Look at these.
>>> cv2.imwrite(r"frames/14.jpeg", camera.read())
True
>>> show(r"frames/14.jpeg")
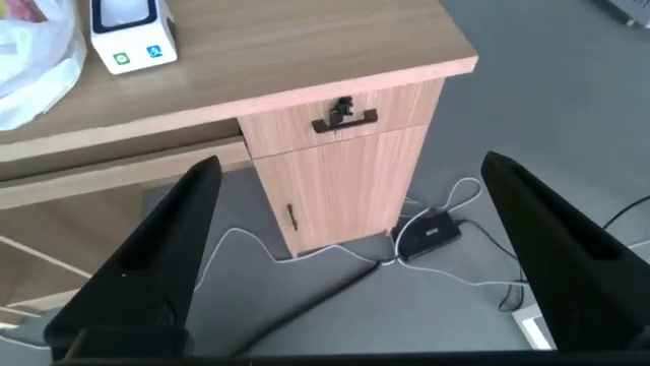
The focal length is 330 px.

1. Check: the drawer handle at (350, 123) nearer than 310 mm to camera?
no
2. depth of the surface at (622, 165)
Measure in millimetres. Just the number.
1212
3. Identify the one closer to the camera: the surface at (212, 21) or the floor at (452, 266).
surface at (212, 21)
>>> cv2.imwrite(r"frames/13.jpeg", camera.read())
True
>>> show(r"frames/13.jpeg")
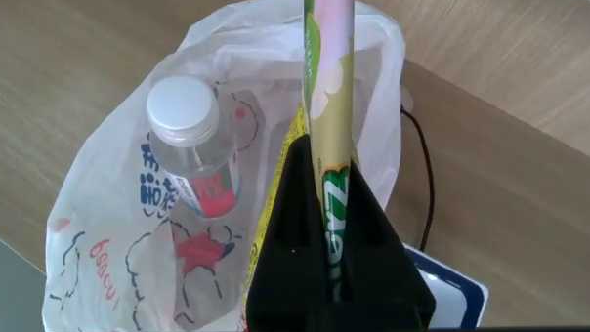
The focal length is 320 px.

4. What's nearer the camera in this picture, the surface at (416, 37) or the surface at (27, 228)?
surface at (27, 228)
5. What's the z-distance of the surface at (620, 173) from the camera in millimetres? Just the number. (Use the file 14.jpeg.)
1196
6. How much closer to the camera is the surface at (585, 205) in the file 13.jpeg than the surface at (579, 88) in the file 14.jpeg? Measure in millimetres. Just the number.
986
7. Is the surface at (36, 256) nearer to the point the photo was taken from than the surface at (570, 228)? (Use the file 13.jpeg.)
yes
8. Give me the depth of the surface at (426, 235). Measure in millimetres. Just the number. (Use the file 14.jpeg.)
1061
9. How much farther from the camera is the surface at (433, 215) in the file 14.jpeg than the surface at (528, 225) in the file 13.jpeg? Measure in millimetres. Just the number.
706
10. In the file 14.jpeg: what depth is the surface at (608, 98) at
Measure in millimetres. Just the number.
1368
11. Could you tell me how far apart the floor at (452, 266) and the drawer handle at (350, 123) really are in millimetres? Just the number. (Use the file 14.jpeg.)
718
